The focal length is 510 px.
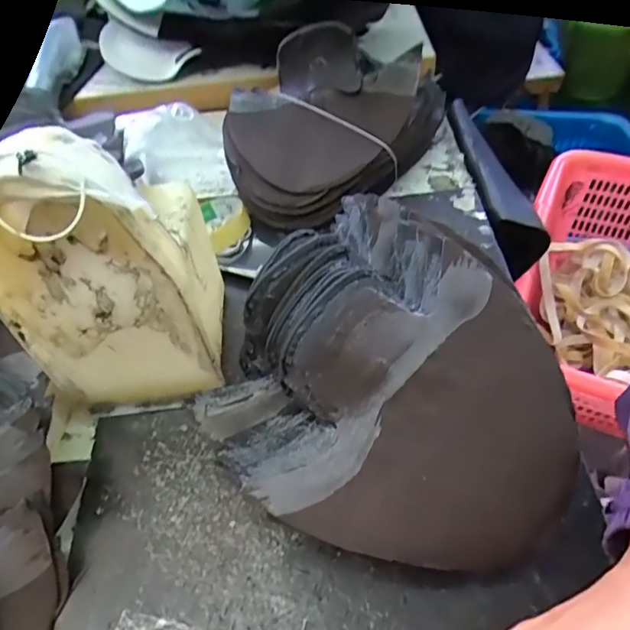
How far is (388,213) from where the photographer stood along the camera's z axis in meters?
0.368

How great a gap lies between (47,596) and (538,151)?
1131 millimetres

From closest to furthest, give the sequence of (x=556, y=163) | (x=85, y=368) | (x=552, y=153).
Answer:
(x=85, y=368) → (x=556, y=163) → (x=552, y=153)

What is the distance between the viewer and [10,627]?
305 millimetres

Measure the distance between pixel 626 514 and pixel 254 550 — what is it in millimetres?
211

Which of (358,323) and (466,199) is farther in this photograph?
(466,199)

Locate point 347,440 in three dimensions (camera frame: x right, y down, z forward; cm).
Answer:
(1.8, 6.9, 28.4)

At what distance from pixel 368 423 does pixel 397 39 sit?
24.53 inches

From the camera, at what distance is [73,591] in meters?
0.321

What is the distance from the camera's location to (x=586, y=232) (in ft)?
2.700

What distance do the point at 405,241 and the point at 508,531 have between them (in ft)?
0.594

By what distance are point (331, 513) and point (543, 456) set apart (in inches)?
4.88

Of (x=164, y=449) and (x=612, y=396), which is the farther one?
(x=612, y=396)

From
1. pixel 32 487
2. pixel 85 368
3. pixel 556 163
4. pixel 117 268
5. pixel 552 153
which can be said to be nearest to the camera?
pixel 117 268

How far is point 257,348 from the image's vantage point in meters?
0.320

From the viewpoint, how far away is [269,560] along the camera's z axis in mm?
321

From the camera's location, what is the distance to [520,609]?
0.292m

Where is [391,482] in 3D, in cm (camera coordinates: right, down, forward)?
(4.2, 9.1, 27.9)

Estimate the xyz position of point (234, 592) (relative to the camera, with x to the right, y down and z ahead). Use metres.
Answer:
(-0.049, 0.169, 0.311)

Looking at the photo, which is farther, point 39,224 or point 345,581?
point 345,581

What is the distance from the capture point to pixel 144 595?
31.5 centimetres

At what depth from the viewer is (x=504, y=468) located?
0.286m

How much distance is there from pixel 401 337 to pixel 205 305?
0.155 m
